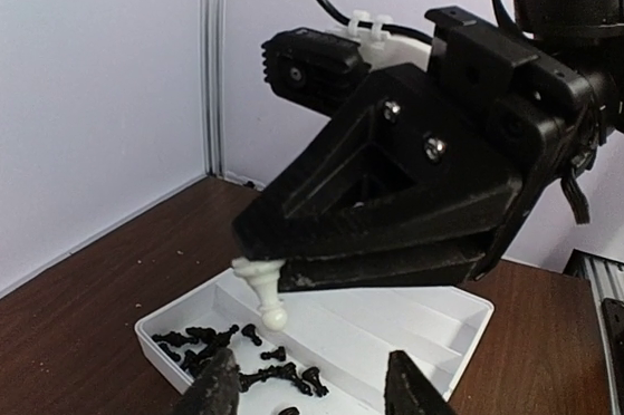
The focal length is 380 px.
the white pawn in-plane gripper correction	Left 0.6 inches / up 0.8 inches
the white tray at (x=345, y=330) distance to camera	15.0 inches
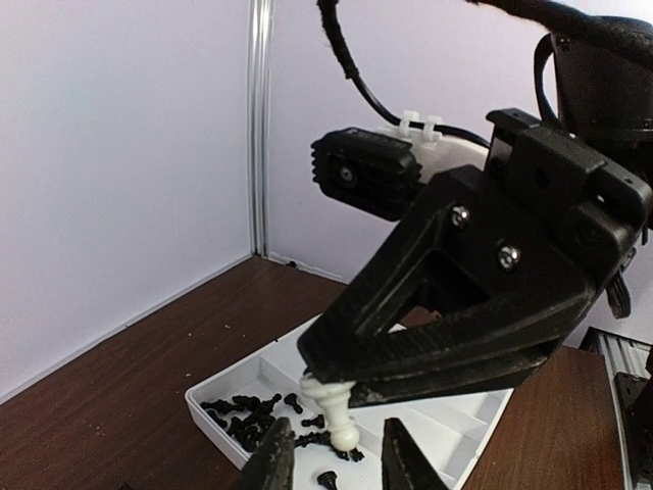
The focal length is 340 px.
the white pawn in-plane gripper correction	Left 0.1 inches / up 0.8 inches
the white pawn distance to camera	3.3 inches
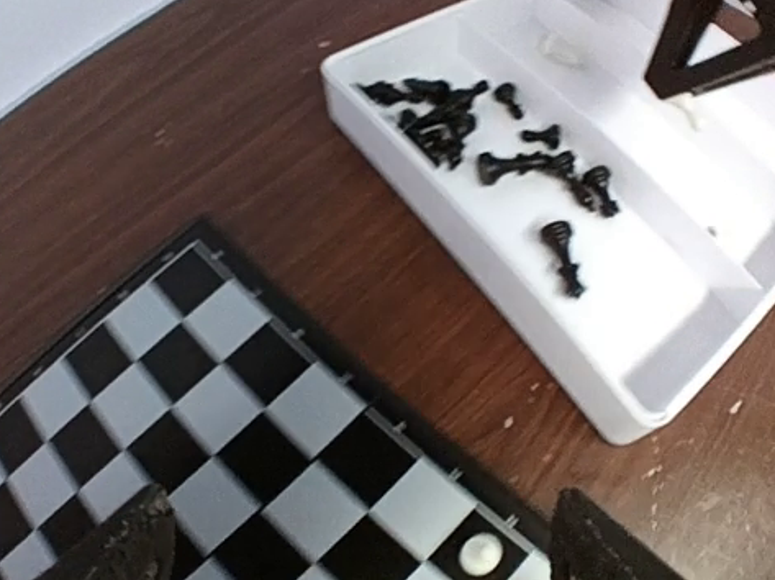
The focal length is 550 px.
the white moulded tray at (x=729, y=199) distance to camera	11.5 inches
